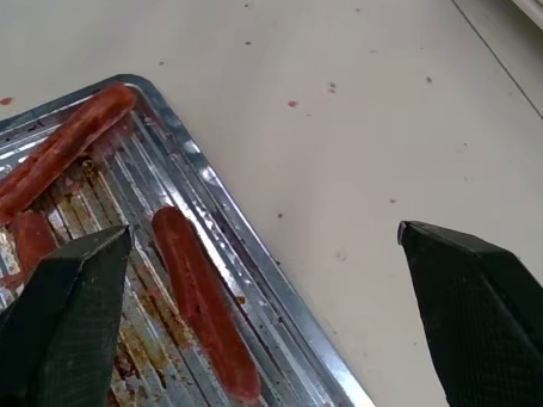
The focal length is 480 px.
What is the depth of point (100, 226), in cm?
21.6
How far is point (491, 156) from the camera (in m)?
0.26
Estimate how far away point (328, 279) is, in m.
0.22
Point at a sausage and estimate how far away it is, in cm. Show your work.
Position in the image: (203, 300)
Edges: (184, 319), (226, 302)
Size in the image = sqrt((226 - 184)**2 + (319 - 302)**2) = 45 px
Actual size ~ 1.8 cm
Distance = focal length * actual size / size in the image = 480 * 1.8 / 45 = 19.2 cm
